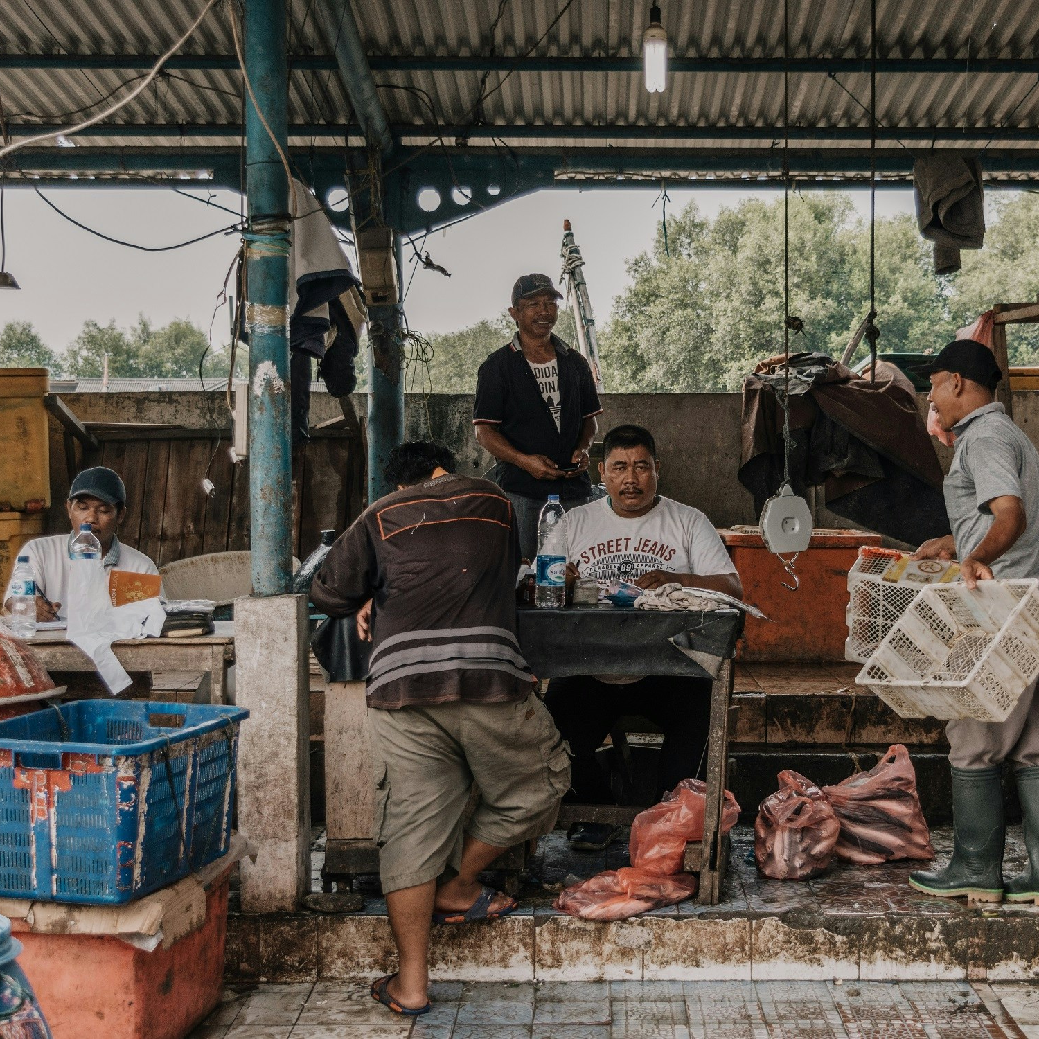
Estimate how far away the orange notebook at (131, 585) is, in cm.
490.2
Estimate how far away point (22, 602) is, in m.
4.762
